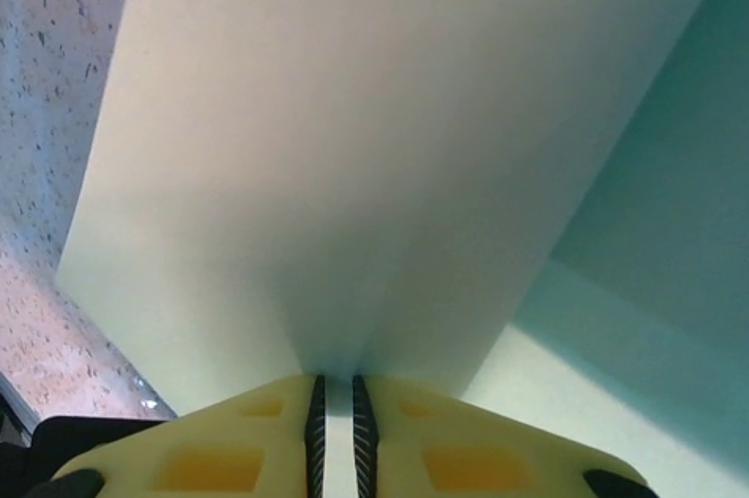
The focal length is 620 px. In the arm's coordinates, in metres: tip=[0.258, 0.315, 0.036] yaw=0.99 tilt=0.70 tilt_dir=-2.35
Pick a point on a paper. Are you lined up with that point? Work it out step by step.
Paper: at (423, 76)
Where the gripper would land, going straight down: (357, 390)
Gap right in the image ≈ 0.006 m
Gap up in the image ≈ 0.048 m
Image right, in the arm's axes = (cos(yaw), sin(yaw)) = (cos(0.99), sin(0.99)) = (0.549, 0.836)
Image up, in the arm's axes = (-sin(yaw), cos(yaw)) = (-0.836, 0.549)
Move = gap right · image right + gap up · image up = 0.006 · (0.549, 0.836) + 0.048 · (-0.836, 0.549) = (-0.037, 0.031) m
New position = tip + move = (0.258, 0.315) + (-0.037, 0.031) = (0.221, 0.346) m
Length of the move = √((-0.037)² + 0.031²) = 0.048 m
Lined up (within 0.02 m)? 0.048 ≥ 0.02, so no
